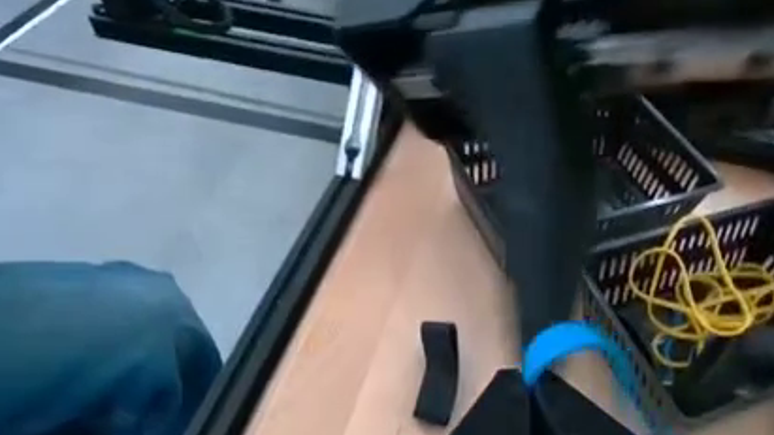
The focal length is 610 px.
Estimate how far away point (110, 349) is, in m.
0.642
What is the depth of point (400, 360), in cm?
35.0
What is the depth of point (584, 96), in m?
0.148
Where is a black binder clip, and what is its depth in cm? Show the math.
Location: (435, 370)
Endpoints: (433, 424), (442, 323)
Size in pixels = sqrt((442 - 433)^2 + (424 - 323)^2) = 101 px
Real size ≈ 5.4 cm
Distance = focal length * real size / size in pixels = 610 * 5.4 / 101 = 32.6 cm
